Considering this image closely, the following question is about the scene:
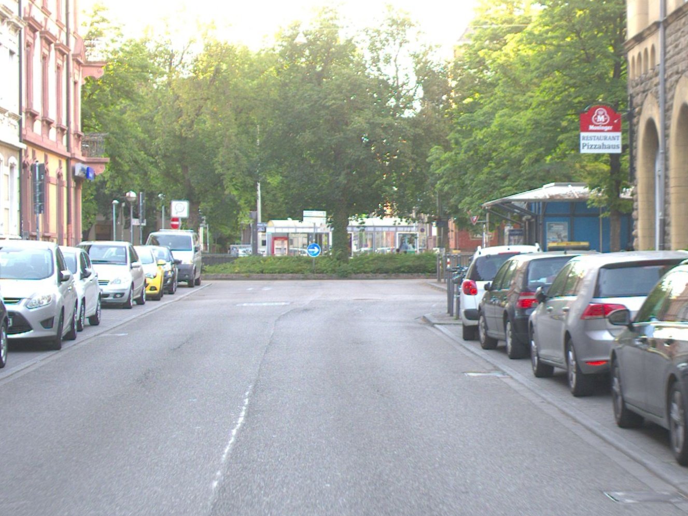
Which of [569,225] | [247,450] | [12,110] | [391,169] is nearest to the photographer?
[247,450]

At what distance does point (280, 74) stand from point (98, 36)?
45.5ft

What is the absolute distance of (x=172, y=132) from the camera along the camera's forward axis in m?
80.2

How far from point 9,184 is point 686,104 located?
2350 cm

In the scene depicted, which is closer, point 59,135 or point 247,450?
point 247,450

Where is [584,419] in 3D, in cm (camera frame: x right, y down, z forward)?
(225, 150, 1656)

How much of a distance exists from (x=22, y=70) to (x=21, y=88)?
504 mm

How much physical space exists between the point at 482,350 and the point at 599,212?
26748 millimetres

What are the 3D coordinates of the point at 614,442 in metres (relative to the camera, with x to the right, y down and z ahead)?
(2.23, 1.52, 14.61)

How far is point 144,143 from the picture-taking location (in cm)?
7147

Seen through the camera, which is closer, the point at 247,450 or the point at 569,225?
the point at 247,450

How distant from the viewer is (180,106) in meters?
78.7

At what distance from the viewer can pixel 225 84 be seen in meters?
79.2

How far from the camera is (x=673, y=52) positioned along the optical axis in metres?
31.9

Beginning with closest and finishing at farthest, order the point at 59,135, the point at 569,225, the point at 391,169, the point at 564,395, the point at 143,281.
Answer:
the point at 564,395 → the point at 143,281 → the point at 569,225 → the point at 59,135 → the point at 391,169

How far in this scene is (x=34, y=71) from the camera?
53435 millimetres

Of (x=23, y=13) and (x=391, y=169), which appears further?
(x=391, y=169)

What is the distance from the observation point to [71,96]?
6105 cm

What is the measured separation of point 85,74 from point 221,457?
5237 centimetres

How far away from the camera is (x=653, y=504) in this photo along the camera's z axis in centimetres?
1128

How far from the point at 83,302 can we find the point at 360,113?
5161cm

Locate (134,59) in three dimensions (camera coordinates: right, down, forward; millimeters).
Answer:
(-8426, -7916, 71686)

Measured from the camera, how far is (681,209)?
3146 centimetres
